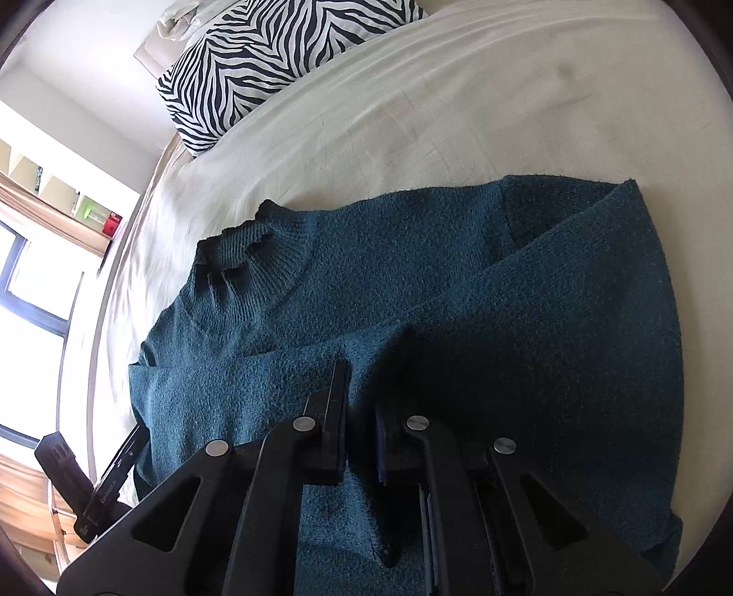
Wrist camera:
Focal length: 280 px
the surface at [447, 84] camera distance (centimetres)	16.5
the surface at [391, 468] camera depth (centimetres)	6.4
straight-line distance the surface at [447, 84] to the surface at [285, 229] (centimetres)	16.6
the surface at [397, 454] z-depth (centimetres)	6.9
